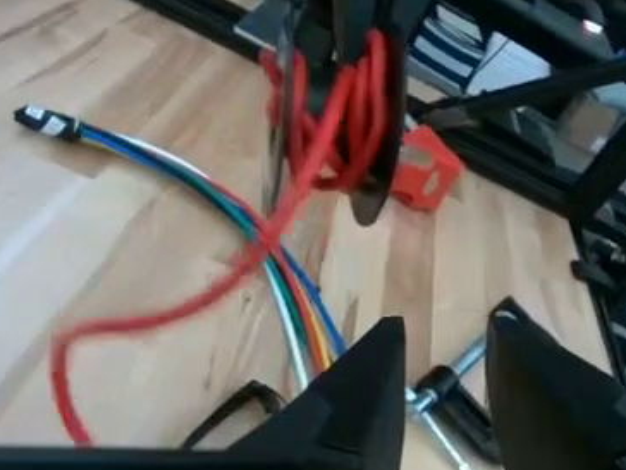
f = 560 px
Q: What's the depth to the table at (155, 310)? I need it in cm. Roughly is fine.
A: roughly 34 centimetres
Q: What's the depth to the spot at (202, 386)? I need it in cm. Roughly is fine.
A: roughly 32 centimetres
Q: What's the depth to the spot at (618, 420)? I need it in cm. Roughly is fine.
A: roughly 6 centimetres
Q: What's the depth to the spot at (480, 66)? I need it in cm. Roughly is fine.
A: roughly 306 centimetres
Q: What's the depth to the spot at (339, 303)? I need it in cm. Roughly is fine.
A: roughly 40 centimetres
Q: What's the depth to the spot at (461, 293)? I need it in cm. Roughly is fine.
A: roughly 47 centimetres
